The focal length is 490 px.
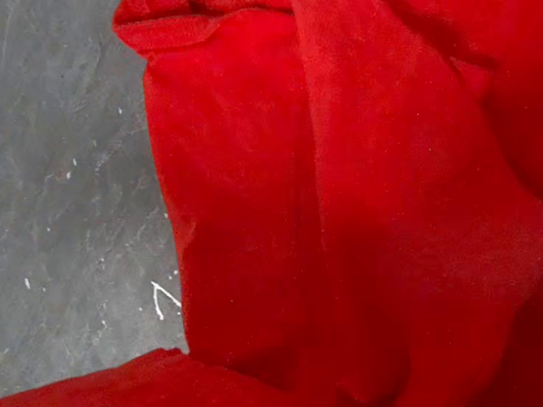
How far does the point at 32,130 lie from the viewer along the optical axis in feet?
1.489

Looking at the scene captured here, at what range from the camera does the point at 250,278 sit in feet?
0.849

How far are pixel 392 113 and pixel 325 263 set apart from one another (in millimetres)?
71

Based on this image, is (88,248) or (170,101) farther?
(88,248)

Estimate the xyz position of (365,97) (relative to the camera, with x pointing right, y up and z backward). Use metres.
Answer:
(0.038, 0.038, -0.202)

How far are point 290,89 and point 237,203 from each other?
0.197ft

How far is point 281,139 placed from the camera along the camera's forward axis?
0.818 feet

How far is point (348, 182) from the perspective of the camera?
8.02 inches

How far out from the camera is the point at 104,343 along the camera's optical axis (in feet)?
1.279

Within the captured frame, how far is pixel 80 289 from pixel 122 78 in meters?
0.162

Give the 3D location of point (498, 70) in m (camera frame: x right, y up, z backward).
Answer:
(0.081, 0.043, -0.177)

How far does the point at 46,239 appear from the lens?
1.475ft

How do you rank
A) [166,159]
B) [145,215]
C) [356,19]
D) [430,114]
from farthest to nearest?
[145,215], [166,159], [356,19], [430,114]

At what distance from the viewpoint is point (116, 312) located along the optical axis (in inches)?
14.78

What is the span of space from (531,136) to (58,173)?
366 mm

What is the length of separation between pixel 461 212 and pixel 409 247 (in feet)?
0.074

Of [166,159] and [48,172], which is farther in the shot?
[48,172]

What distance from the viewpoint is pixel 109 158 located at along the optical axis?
0.374 m

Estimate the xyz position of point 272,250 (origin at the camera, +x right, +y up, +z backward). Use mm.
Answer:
(1, -23, -251)

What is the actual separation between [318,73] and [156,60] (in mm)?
125

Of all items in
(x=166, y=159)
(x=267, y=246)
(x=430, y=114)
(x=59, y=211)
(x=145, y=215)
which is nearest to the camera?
(x=430, y=114)

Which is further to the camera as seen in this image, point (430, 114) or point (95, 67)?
point (95, 67)

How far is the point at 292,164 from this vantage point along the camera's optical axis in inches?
9.61
